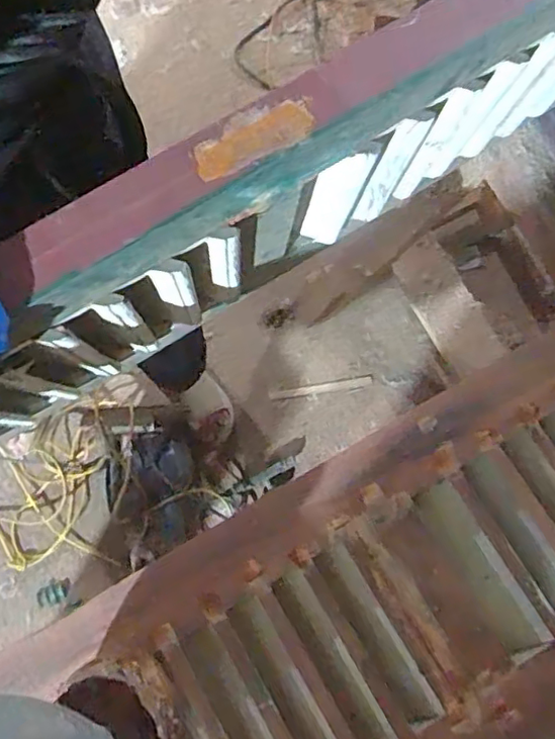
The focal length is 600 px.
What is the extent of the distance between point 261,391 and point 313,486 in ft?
2.465

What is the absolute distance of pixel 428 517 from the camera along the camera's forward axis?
513 mm

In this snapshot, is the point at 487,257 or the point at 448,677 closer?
the point at 448,677

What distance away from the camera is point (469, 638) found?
48.9 centimetres

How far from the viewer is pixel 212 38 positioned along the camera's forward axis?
1503 millimetres

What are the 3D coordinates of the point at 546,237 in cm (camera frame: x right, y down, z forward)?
(32.5, -16.0, 72.3)

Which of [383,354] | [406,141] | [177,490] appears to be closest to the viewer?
[406,141]

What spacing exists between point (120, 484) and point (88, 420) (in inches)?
5.30

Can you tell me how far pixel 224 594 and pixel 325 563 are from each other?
87 millimetres

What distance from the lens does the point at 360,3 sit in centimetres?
143.8

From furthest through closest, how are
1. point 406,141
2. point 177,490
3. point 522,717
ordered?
point 177,490, point 522,717, point 406,141

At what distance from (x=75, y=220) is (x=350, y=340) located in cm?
100.4

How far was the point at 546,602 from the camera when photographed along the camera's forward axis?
1.631ft

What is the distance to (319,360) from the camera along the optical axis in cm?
127.7

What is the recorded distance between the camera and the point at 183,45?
152.0 centimetres

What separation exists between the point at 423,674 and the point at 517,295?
988 millimetres

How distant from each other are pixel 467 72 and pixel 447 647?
0.430 metres

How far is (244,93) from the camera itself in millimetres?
1458

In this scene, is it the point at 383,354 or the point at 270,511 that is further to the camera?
the point at 383,354

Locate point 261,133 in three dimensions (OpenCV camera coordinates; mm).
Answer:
(-9, -131, 332)

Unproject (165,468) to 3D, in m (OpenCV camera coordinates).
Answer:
(-0.214, 0.189, 1.147)

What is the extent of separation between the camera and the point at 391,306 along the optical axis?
1.291 metres

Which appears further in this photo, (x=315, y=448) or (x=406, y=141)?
(x=315, y=448)
